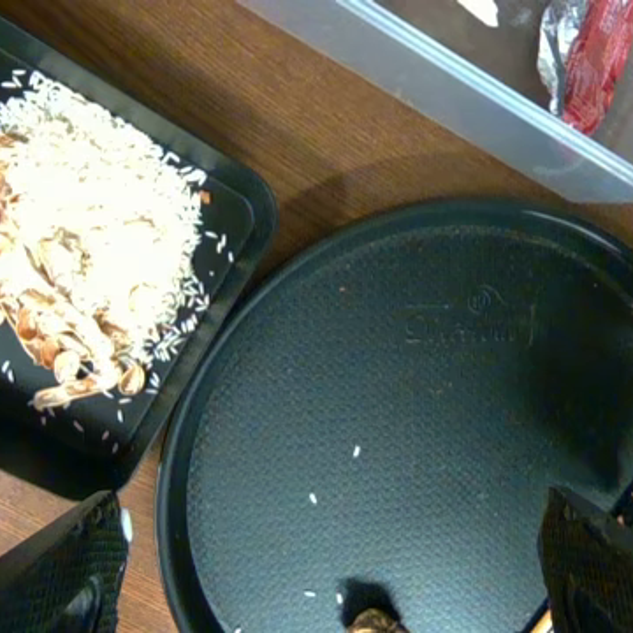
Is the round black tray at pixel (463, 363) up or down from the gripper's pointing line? down
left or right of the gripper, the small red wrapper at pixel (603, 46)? right
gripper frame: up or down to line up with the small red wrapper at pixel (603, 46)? up
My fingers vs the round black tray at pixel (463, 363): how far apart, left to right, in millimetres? right by 77
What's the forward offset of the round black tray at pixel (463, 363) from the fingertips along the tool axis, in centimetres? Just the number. 23.0
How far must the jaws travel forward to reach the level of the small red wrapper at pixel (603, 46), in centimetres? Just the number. 27.9
